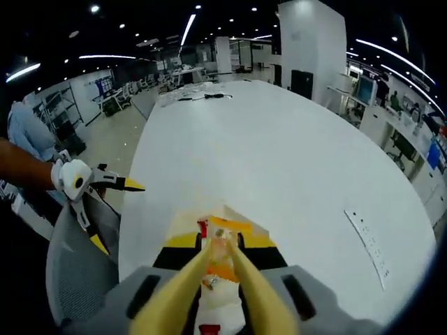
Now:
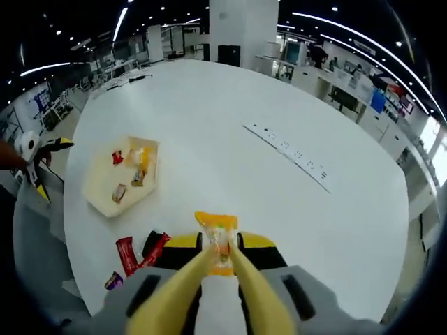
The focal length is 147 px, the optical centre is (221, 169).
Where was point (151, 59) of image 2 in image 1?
[220, 70]
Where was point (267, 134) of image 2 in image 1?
[361, 225]
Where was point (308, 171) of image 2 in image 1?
[378, 270]
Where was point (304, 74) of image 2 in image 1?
[374, 116]
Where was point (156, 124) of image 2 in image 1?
[253, 185]
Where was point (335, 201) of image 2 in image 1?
out of view
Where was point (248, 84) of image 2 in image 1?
[340, 139]
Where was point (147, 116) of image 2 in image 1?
[240, 166]
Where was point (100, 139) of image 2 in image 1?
[174, 179]
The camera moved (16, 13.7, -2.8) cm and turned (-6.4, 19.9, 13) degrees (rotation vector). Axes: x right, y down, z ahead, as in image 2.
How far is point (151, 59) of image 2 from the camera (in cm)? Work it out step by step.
Match in image 1: (220, 70)
Lens distortion: too large to triangulate
Depth by eye ≈ 423.9 cm
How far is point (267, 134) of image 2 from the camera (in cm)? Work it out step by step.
Match in image 1: (361, 225)
Lens distortion: too large to triangulate
Depth by eye ≈ 38.3 cm
